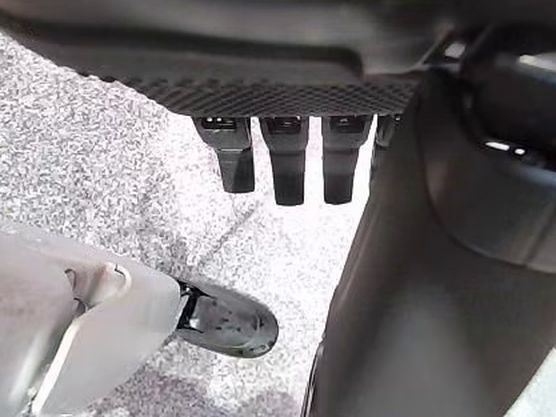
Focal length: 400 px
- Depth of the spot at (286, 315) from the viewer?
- about 0.492 m
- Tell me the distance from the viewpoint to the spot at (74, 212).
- about 0.471 m
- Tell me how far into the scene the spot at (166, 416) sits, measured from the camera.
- about 0.438 m
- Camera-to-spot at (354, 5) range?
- about 0.047 m
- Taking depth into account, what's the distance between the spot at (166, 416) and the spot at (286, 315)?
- about 0.171 m
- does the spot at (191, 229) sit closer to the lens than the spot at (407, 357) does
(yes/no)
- no
